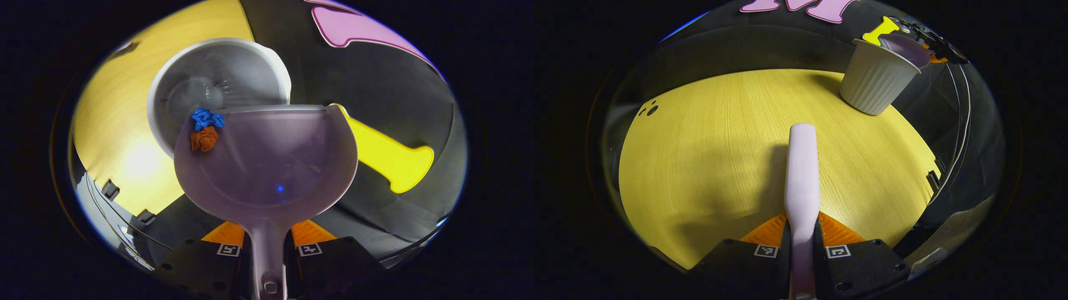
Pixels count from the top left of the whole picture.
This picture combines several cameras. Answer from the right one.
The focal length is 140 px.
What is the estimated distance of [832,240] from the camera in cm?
8.0

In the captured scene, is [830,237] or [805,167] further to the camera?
[805,167]

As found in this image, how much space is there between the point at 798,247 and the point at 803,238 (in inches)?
0.48

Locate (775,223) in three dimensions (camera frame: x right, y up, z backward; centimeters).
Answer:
(-2.4, -7.7, -11.0)

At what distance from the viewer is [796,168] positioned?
0.127 metres

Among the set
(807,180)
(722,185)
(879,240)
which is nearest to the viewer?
(879,240)

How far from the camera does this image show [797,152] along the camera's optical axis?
137 millimetres

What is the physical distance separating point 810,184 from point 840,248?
0.069 metres

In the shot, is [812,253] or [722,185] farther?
[722,185]

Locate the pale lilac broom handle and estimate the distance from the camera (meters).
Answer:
(803, 167), 0.127 meters

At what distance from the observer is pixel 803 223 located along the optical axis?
4.03 inches

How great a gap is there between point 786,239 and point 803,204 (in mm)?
38

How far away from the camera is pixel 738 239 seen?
0.130 m

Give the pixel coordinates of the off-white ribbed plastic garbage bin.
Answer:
(876, 81)

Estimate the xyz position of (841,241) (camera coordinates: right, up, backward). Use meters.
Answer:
(0.032, -0.078, -0.078)

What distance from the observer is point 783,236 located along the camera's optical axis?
89 millimetres

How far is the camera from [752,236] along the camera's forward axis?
8.5 cm

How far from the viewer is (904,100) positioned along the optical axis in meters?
0.410
